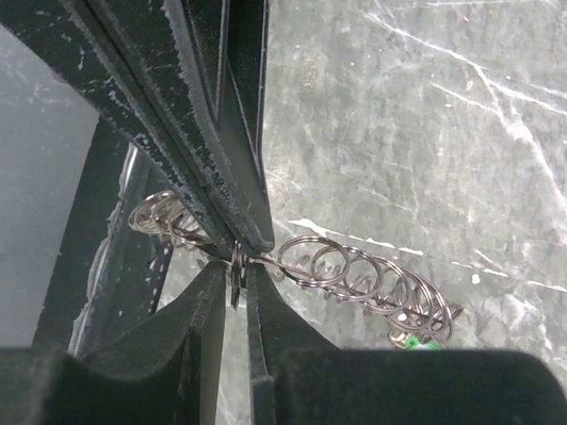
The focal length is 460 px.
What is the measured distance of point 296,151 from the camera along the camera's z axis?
416mm

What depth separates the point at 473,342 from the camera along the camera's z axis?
362 millimetres

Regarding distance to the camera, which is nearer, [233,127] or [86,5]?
[86,5]

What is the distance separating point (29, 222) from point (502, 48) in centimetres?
47.4

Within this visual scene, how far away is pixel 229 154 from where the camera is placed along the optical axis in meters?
0.118

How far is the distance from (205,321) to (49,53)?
6.5 cm

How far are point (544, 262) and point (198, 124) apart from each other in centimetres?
34.1

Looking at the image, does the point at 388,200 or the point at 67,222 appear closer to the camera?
the point at 388,200

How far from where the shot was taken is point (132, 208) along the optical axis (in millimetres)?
440

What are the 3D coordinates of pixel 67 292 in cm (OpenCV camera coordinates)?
(-21.3, 7.9, 44.0)

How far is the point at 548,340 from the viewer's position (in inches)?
13.83

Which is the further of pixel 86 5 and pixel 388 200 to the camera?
pixel 388 200

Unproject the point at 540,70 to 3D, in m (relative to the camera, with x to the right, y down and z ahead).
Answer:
(0.204, -0.113, 0.382)

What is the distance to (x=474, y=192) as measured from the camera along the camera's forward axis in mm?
378

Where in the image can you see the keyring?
(341, 271)

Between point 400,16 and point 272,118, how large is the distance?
0.468ft

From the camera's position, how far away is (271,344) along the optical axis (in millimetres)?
81

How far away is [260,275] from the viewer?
0.128m
